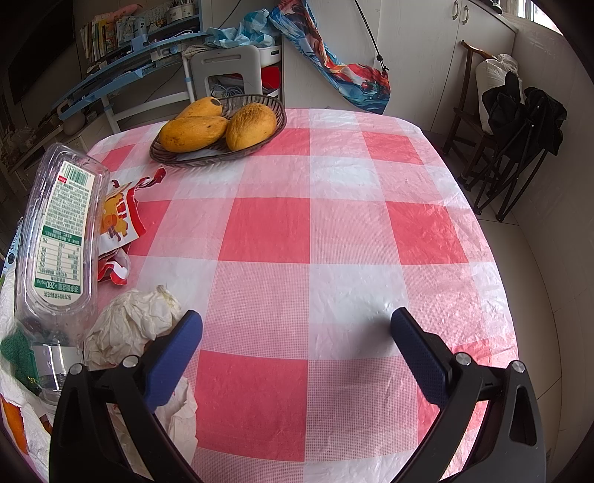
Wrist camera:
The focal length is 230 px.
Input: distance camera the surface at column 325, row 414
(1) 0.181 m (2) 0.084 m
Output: (2) 0.084 m
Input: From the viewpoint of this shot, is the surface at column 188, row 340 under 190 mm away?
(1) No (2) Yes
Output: (2) Yes
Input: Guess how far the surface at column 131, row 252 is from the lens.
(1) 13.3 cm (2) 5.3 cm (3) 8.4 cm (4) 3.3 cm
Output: (1) 13.3 cm
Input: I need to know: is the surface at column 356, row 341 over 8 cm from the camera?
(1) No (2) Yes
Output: (2) Yes
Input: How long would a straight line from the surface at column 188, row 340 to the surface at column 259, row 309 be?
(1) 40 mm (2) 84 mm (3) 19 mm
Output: (1) 40 mm
